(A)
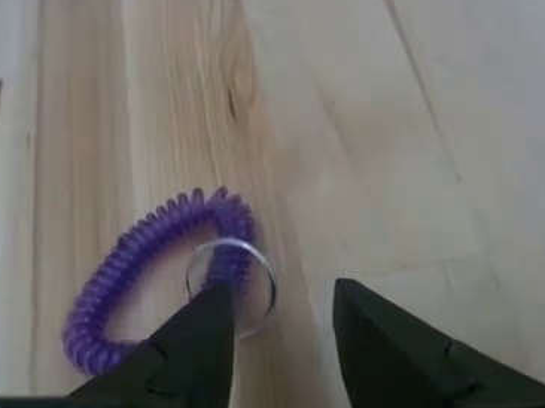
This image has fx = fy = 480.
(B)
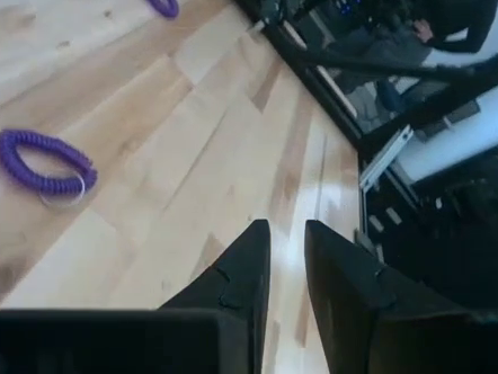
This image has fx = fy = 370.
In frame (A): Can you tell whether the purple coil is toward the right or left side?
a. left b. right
a
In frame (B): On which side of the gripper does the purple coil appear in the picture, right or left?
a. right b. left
b
